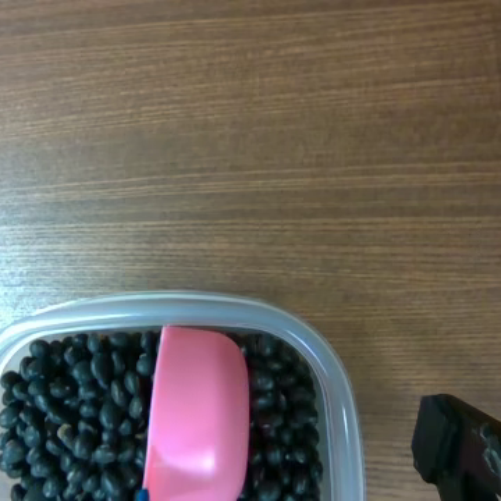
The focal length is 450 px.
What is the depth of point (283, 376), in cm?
19.3
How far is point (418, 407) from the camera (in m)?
0.219
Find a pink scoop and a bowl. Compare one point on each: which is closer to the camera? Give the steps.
Pink scoop: at (196, 443), depth ≈ 15.2 cm
Bowl: at (138, 311), depth ≈ 18.1 cm
Compare the depths: 15.2 < 18.1
Closer to the camera: pink scoop
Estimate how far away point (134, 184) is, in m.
0.267
